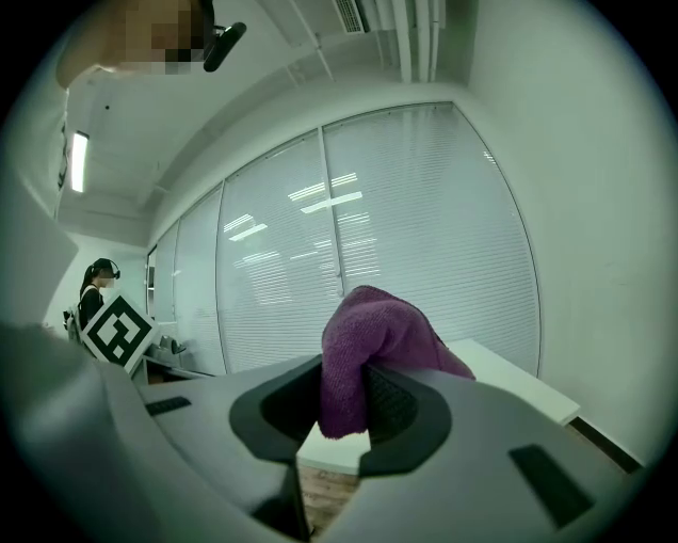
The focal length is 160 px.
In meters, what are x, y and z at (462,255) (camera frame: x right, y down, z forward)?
(0.620, -0.081, 0.690)

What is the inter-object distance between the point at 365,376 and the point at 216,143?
2942 millimetres

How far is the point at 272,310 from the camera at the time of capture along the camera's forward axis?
0.978 m

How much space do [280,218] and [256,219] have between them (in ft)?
0.802

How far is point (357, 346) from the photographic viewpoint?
0.299 feet

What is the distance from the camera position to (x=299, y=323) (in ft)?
2.989

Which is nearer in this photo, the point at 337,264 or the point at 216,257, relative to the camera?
the point at 337,264

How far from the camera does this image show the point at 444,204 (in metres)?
0.736

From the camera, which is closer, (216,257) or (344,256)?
(344,256)

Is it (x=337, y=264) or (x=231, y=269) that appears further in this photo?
(x=231, y=269)

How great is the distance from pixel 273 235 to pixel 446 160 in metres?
1.206

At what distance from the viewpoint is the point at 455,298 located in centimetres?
68.3

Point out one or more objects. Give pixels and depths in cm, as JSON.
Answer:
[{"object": "purple cloth", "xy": [370, 335], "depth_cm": 9.6}]

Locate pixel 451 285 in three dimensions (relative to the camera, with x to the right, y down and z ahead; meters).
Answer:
(0.555, 0.069, 0.696)

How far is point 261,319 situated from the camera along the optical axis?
1000 mm

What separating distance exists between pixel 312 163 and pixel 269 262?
0.769 metres

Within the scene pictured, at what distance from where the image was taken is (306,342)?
88.4cm

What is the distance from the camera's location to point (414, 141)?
2.669 feet
